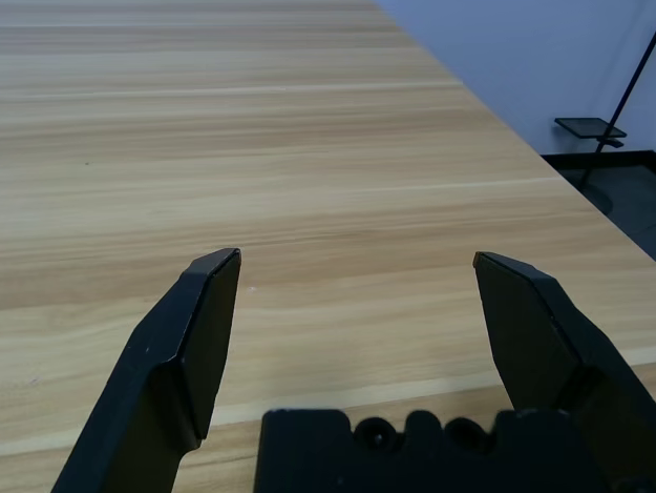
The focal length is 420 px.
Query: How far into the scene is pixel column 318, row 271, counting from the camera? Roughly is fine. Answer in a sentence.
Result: Looking through the camera, pixel column 318, row 271 is about 24 cm away.
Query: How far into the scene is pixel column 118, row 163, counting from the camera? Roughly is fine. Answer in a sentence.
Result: Looking through the camera, pixel column 118, row 163 is about 32 cm away.
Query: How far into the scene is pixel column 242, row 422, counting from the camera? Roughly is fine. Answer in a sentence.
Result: Looking through the camera, pixel column 242, row 422 is about 17 cm away.
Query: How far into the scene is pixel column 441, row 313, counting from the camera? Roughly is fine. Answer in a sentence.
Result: Looking through the camera, pixel column 441, row 313 is about 22 cm away.
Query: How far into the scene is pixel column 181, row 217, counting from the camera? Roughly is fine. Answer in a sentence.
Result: Looking through the camera, pixel column 181, row 217 is about 27 cm away.
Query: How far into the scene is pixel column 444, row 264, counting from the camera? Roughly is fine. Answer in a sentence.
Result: Looking through the camera, pixel column 444, row 264 is about 24 cm away.
